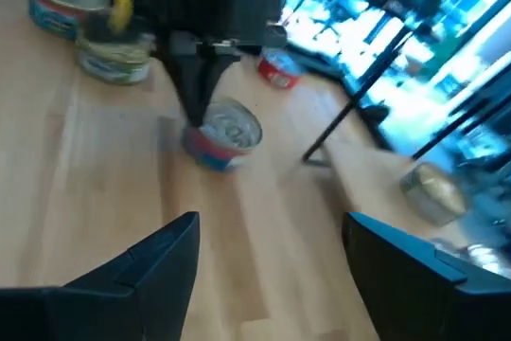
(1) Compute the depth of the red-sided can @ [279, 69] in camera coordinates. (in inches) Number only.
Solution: 20.3
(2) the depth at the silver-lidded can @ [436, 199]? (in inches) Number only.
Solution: 15.0
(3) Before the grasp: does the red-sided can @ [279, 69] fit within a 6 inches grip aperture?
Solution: yes
